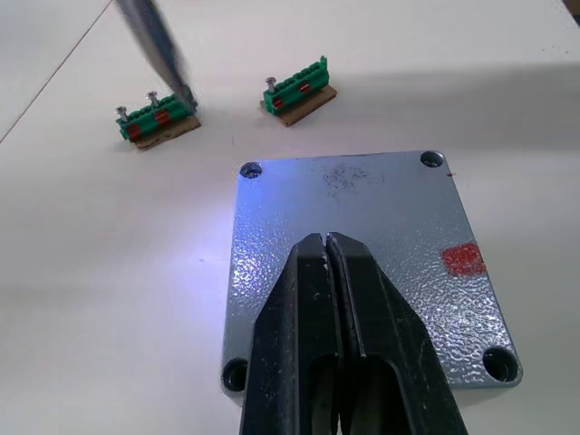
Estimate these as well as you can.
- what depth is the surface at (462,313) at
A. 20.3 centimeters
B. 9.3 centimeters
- B.
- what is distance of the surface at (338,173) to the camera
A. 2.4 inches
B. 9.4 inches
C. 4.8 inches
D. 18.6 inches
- C.
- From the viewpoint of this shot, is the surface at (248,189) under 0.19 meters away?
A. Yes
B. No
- A.
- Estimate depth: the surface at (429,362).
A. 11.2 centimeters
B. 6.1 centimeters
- B.
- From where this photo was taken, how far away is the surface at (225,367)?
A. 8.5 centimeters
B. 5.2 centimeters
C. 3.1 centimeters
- A.
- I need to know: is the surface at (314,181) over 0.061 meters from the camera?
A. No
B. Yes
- B.
